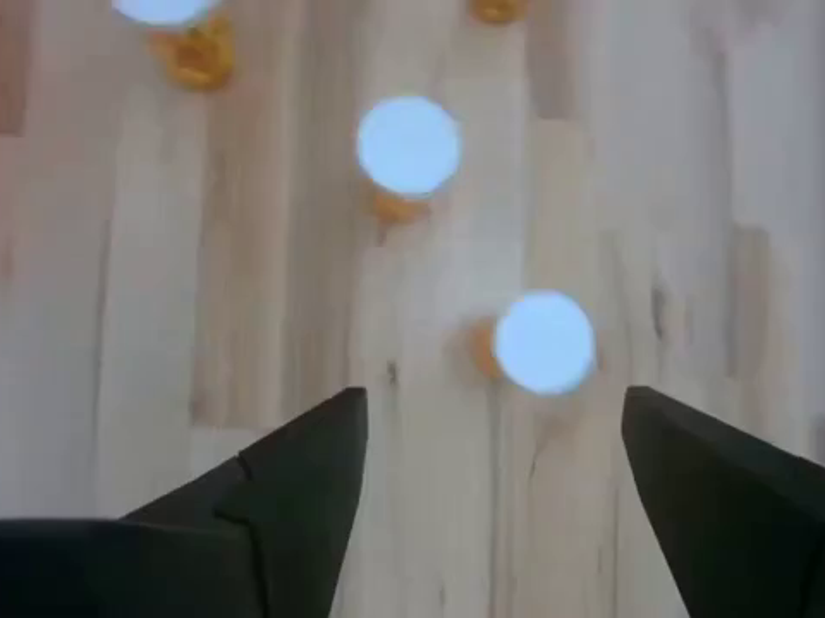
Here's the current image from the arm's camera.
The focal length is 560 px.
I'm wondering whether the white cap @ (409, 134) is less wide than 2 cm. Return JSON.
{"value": false}
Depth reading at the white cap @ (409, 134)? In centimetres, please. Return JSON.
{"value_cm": 24.2}
